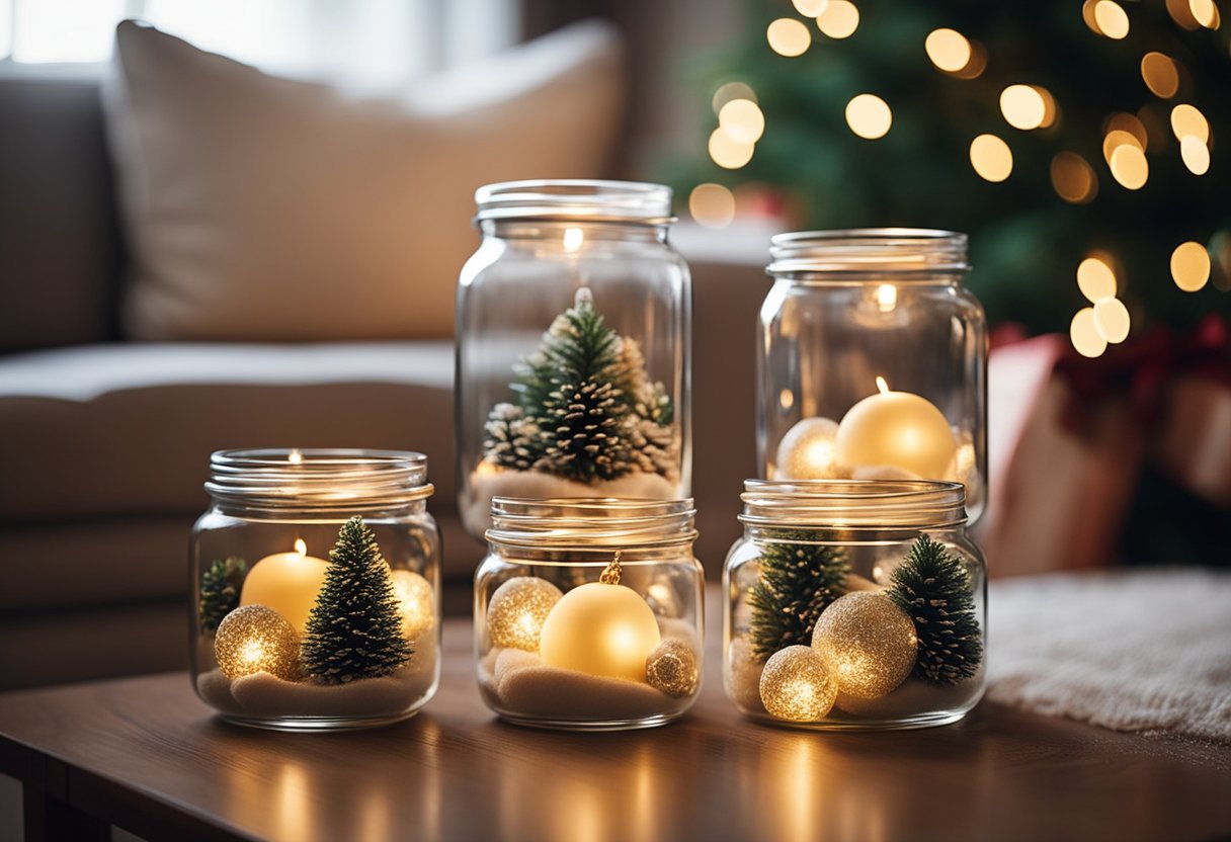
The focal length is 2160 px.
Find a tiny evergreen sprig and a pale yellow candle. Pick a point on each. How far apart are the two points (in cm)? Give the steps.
Tiny evergreen sprig: at (354, 614), depth ≈ 91.3 cm
Pale yellow candle: at (896, 433), depth ≈ 100.3 cm
Difference in the image plane ≈ 25.3 cm
Depth difference = 100.3 - 91.3 = 9.0 cm
Total distance = √(difference in the image plane² + depth difference²) = √(25.3² + 9.0²) = 26.9 cm
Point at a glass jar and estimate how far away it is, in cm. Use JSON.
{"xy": [573, 348], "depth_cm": 102.2}
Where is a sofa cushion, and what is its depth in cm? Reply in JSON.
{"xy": [331, 183], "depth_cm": 173.8}
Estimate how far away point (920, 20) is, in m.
2.014
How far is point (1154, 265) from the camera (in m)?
1.896
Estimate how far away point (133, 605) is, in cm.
138.2
